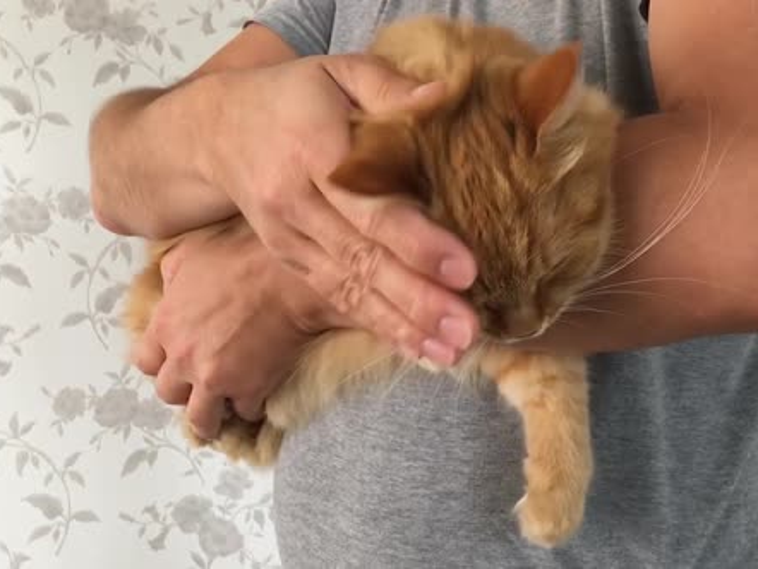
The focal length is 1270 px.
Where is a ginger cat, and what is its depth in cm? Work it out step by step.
Position in the image: (508, 223)
Opposite edges: (508, 33), (523, 532)
Span in pixels = sqrt((523 - 508)^2 + (532 - 33)^2) = 499 px
True span ≈ 27.0 cm
Distance = focal length * true span / span in pixels = 1270 * 27.0 / 499 = 68.7 cm
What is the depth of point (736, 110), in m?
0.603
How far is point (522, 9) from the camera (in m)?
0.787
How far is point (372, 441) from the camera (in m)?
0.752
